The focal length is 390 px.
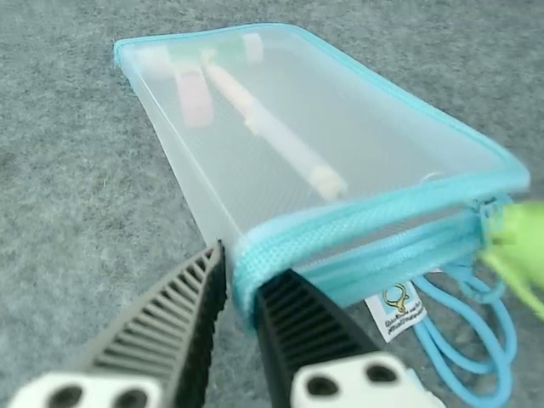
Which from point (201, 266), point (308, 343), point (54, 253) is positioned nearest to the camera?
point (308, 343)

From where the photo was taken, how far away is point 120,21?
23.4cm

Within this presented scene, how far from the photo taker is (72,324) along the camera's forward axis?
0.160 m

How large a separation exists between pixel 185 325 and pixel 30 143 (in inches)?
5.99

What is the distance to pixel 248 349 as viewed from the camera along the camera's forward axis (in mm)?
163

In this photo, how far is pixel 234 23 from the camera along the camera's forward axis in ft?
0.821

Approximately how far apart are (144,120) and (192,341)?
0.147 m

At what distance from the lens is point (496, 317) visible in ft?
0.598

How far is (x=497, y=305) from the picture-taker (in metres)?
0.179

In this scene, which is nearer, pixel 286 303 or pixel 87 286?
pixel 286 303

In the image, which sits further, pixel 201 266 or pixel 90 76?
pixel 90 76

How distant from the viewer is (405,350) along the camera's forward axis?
0.175 metres

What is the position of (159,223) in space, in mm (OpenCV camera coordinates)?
(-49, 10, 181)

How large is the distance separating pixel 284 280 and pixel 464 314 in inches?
4.30

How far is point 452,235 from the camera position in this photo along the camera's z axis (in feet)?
0.477

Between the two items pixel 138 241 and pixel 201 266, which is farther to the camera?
pixel 138 241

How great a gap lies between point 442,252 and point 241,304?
80 mm

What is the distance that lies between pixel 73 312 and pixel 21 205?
0.057m

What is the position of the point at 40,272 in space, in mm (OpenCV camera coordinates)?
(-97, 30, 167)

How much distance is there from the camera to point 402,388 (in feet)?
0.232

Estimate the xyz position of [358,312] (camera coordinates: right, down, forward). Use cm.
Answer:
(4.3, 5.0, 17.7)

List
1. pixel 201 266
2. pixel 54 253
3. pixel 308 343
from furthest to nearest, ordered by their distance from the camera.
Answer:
1. pixel 54 253
2. pixel 201 266
3. pixel 308 343

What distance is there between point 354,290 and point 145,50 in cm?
18.1
